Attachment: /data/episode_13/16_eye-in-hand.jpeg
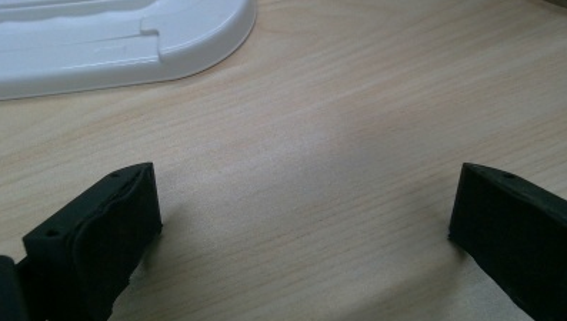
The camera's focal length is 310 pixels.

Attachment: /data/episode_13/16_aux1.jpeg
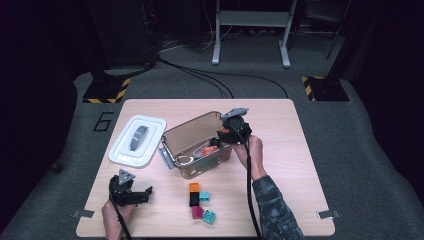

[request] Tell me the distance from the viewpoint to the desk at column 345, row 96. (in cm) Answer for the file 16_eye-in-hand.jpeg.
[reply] 12.5 cm
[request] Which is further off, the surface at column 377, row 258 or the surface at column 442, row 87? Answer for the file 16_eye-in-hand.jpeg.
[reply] the surface at column 442, row 87
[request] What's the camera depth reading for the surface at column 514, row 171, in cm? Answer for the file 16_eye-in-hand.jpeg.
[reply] 11.1 cm
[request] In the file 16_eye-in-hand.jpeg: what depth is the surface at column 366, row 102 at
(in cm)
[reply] 12.4 cm
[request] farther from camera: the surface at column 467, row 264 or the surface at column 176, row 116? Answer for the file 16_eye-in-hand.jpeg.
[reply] the surface at column 176, row 116
